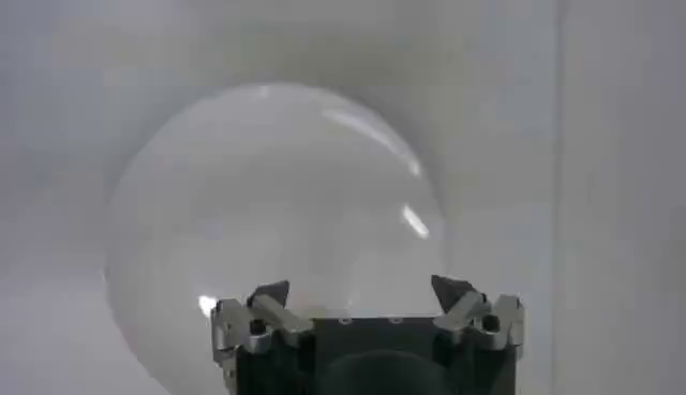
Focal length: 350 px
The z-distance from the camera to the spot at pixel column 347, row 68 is 35.2 centimetres.
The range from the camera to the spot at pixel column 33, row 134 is 30.5 centimetres.
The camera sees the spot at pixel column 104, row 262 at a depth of 30.6 centimetres.
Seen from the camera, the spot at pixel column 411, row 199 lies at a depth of 35.7 centimetres.
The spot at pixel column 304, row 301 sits 34.8 centimetres from the camera.
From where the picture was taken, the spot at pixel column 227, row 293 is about 33.5 centimetres away.
